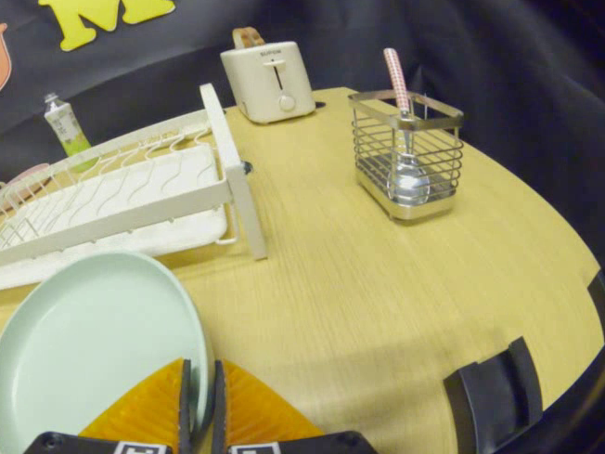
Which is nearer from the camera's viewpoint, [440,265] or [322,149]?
[440,265]

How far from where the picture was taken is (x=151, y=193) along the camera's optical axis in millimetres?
342

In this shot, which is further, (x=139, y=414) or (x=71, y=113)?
(x=71, y=113)

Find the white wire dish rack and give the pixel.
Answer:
(104, 197)

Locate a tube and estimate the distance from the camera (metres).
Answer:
(66,125), 0.424 metres

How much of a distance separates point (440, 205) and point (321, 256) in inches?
5.01

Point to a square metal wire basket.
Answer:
(408, 153)

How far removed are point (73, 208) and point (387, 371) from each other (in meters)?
0.440

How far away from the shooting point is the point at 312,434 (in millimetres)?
78

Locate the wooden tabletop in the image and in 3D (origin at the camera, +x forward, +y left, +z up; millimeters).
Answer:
(392,294), at (203, -68, -52)

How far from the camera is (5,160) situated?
0.562m

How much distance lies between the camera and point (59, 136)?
1.417 ft

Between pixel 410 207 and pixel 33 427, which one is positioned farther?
pixel 410 207

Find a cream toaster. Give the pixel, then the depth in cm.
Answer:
[267,81], 45.0 cm

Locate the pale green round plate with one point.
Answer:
[85, 345]

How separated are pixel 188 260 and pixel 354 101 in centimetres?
22.5

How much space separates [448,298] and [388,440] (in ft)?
0.386

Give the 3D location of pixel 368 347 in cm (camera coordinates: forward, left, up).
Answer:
(16.9, -4.6, -8.2)

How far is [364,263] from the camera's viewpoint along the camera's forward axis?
0.759ft

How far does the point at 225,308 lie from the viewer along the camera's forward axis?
20.3 cm

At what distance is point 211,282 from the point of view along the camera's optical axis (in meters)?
0.226

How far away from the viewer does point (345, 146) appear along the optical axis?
421 mm

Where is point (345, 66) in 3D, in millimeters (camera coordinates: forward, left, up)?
(763, -173, 536)
